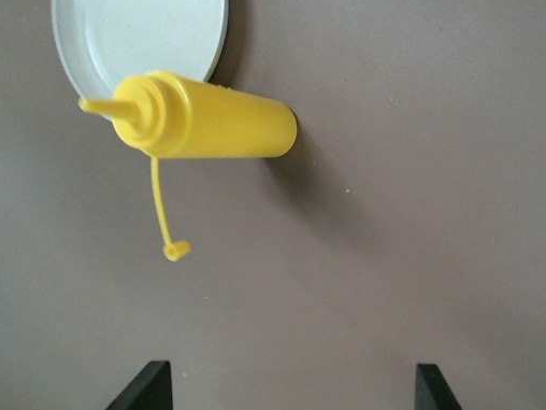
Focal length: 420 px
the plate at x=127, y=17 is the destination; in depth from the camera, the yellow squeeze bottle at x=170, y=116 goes farther
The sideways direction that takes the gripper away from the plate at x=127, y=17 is right.
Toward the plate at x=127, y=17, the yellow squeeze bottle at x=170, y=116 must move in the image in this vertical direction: up.
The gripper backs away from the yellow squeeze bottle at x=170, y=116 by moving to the right.
